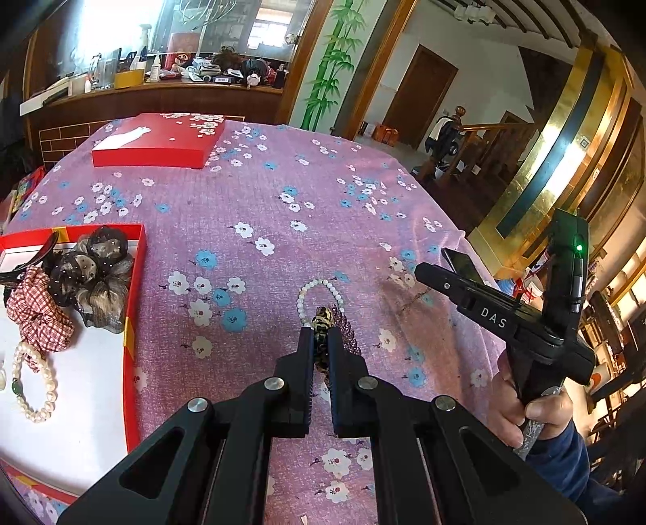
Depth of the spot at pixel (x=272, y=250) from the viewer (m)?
The camera is 0.285m from the spot at pixel (x=272, y=250).

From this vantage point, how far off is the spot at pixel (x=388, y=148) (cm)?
The spot at pixel (x=388, y=148) sits about 375.2cm away.

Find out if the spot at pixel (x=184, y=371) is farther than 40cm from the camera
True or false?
false

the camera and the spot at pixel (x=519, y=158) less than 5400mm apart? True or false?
true

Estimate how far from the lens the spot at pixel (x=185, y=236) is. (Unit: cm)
Approximately 25.5cm.

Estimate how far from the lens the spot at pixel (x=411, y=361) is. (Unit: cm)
The depth is 23.9cm.

